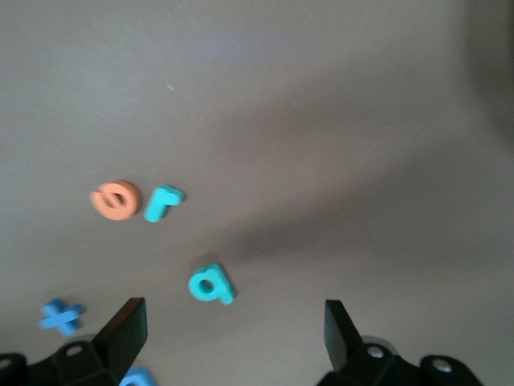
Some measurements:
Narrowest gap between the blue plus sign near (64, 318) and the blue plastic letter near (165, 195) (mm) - 97 mm
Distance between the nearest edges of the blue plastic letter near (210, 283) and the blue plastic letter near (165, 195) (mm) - 44 mm
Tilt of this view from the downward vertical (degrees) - 19 deg
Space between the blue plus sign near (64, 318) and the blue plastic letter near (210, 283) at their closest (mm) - 87 mm
